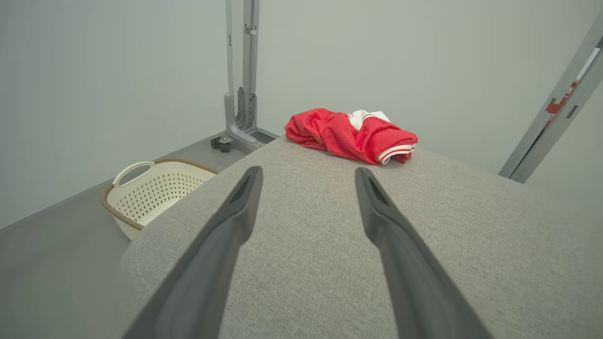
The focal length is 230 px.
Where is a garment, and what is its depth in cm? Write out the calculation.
Pixel: (351, 136)
Edge pixels: (291, 117), (415, 147)
Span in the image = sqrt((415 - 291)^2 + (147 - 117)^2) = 128 px
True span: about 22.6 cm
Distance from the camera = focal length * true span / span in the image = 230 * 22.6 / 128 = 40.6 cm
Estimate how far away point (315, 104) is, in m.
0.905
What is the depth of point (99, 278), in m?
0.531
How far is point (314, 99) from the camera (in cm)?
89.7
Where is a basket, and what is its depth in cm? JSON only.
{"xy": [156, 188], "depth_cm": 69.1}
